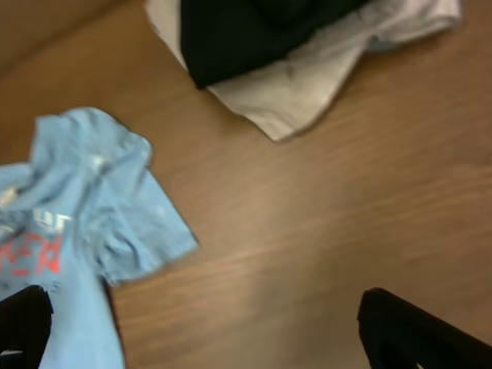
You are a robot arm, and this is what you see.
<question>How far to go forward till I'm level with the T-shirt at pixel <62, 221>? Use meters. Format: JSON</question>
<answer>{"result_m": 0.304}</answer>
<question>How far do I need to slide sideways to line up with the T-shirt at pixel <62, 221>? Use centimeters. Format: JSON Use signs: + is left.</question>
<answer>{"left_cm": 19.0}</answer>
